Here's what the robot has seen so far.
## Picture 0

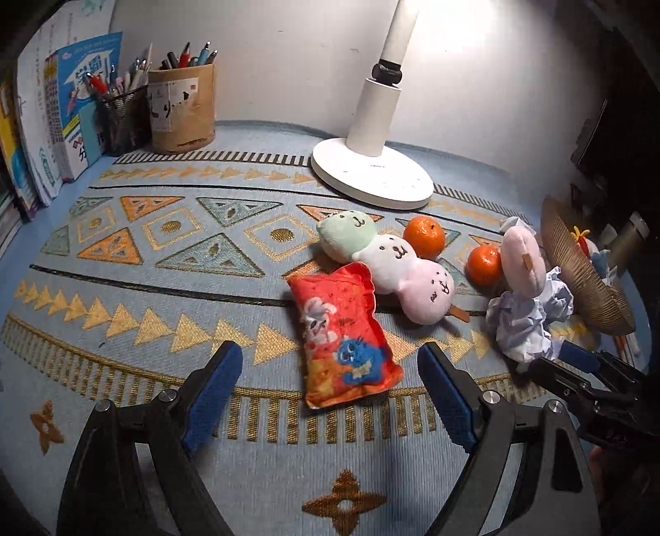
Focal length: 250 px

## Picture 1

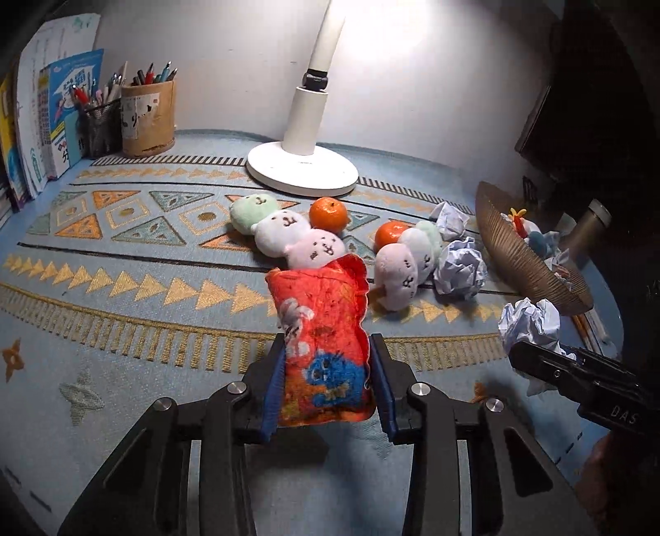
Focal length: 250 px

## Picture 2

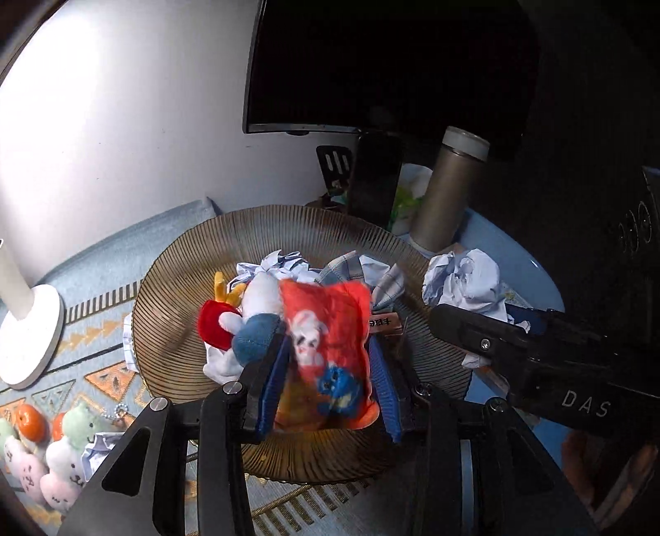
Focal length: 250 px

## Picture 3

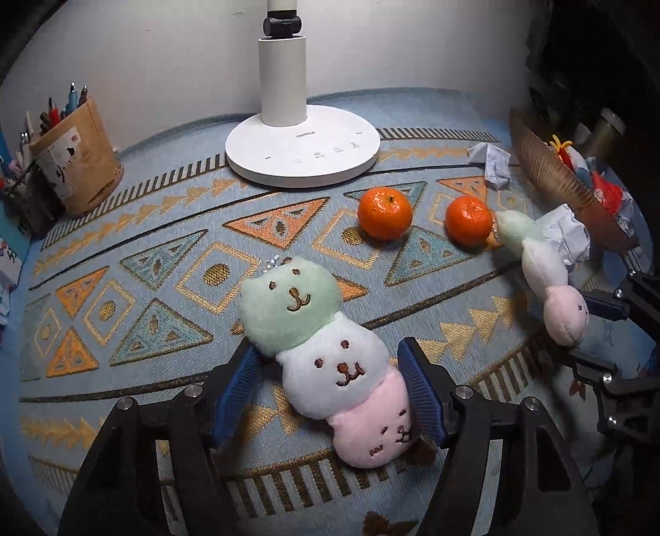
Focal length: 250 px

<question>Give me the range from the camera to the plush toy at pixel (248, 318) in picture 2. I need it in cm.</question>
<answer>15.2 centimeters.</answer>
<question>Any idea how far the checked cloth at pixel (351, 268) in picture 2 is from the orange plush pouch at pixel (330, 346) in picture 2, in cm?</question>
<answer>9.9 centimeters.</answer>
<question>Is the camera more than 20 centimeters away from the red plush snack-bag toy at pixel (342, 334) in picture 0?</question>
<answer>No.</answer>
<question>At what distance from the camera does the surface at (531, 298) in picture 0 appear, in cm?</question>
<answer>13.7 centimeters.</answer>
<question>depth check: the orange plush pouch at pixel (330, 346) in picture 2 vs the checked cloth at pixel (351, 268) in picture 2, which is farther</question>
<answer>The checked cloth.</answer>
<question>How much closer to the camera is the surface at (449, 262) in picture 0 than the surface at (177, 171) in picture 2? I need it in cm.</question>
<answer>4.9 centimeters.</answer>
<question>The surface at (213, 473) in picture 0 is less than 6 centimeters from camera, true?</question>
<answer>No.</answer>
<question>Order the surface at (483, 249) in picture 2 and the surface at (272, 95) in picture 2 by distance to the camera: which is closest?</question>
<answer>The surface at (272, 95) in picture 2.</answer>
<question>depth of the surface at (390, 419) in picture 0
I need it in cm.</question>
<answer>12.8 centimeters.</answer>
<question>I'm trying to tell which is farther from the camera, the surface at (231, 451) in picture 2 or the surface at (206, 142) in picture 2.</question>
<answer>The surface at (206, 142) in picture 2.</answer>
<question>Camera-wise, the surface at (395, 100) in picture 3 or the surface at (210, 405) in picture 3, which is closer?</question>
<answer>The surface at (210, 405) in picture 3.</answer>
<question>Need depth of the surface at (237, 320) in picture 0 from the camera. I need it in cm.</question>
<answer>15.1 centimeters.</answer>
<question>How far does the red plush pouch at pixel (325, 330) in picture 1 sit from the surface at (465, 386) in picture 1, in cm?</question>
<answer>14.9 centimeters.</answer>
